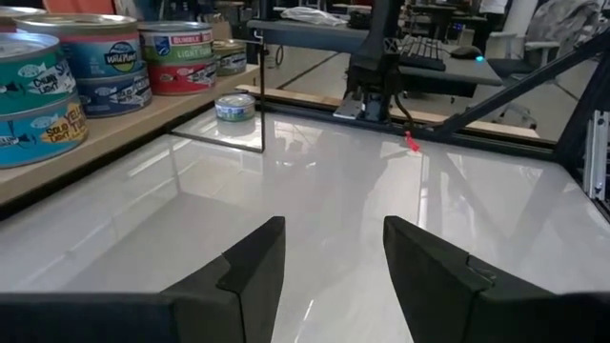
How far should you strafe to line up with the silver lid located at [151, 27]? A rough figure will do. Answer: left 0.16 m
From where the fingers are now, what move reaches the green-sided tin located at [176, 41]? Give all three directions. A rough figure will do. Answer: left 0.14 m / up 0.08 m / forward 0.23 m
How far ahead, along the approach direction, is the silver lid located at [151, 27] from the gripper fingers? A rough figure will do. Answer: around 0.23 m
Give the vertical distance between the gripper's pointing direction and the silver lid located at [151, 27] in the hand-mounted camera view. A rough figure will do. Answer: up 0.09 m
